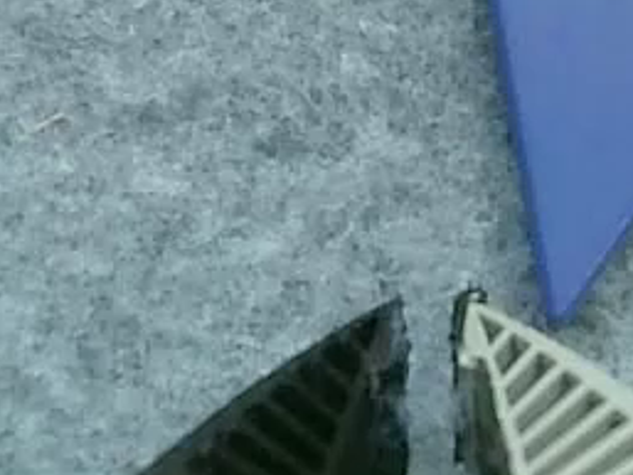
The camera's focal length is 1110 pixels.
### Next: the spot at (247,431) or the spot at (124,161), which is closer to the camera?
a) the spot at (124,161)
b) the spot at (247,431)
b

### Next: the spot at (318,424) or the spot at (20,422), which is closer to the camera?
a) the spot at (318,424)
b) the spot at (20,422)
a

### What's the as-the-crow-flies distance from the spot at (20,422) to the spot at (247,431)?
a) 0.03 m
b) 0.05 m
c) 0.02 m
b

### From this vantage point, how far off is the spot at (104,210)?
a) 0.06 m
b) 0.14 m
b

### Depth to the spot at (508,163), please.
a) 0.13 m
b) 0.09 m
a

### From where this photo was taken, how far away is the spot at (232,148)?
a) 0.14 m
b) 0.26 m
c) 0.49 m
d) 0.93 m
a

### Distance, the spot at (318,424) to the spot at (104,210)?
0.05 m.

